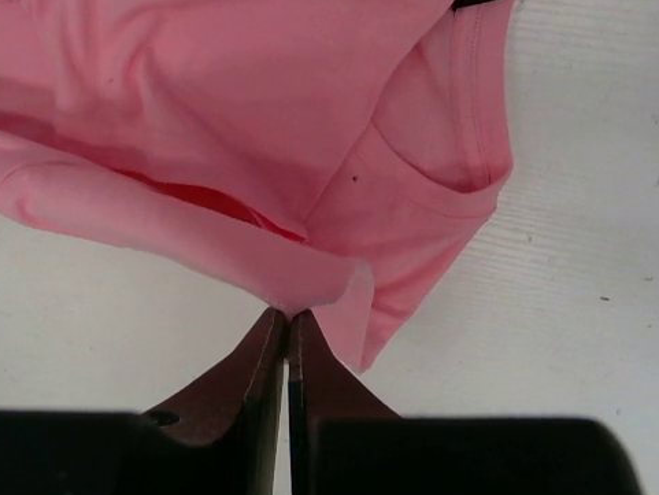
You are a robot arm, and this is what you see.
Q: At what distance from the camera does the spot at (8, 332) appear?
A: approx. 349 mm
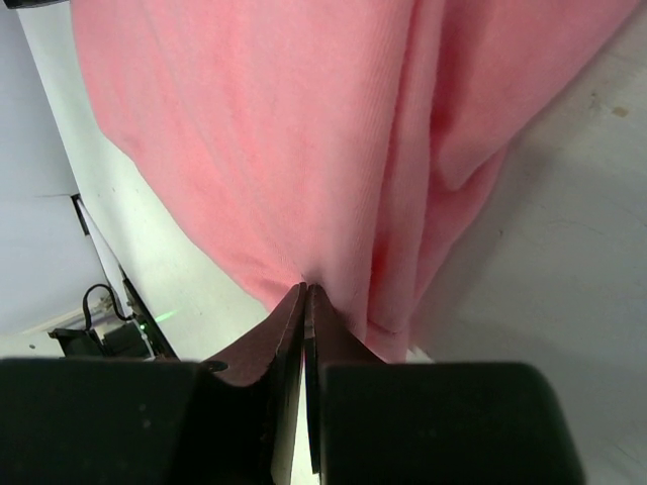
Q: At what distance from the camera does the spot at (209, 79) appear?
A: approx. 139 mm
